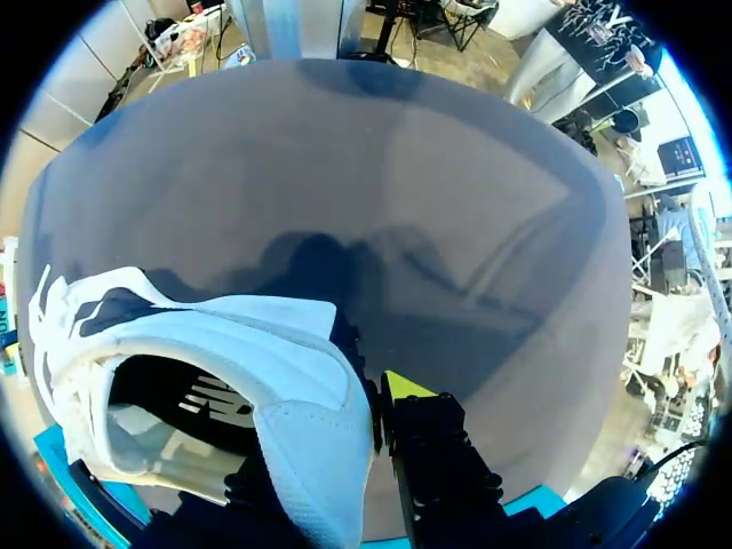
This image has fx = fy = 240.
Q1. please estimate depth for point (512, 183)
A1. 21.9 cm.

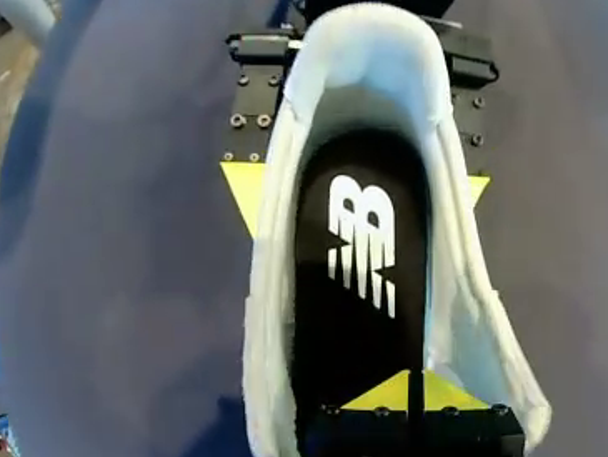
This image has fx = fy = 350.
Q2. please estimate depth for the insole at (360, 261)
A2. 14.6 cm.

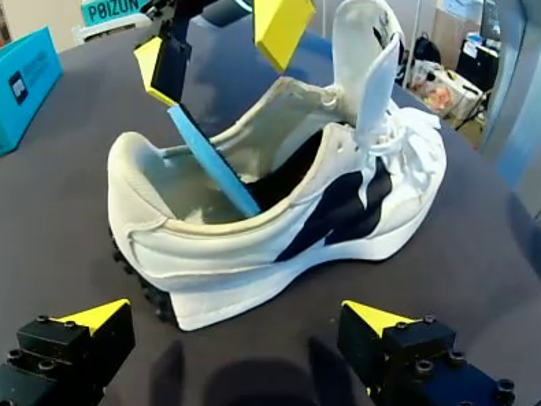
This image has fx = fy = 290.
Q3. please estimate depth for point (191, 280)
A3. 14.8 cm.

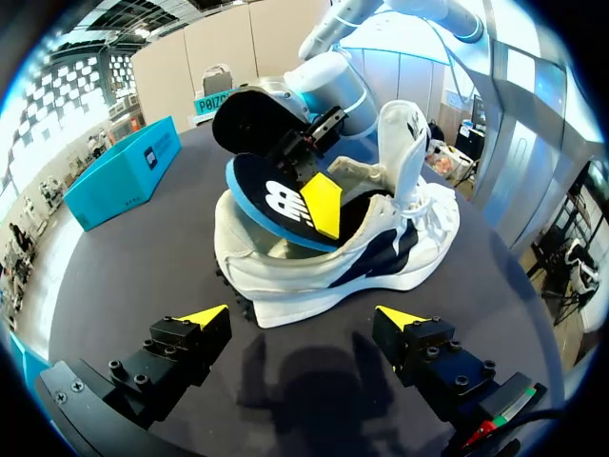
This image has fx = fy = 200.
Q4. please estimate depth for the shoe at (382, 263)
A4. 16.0 cm.

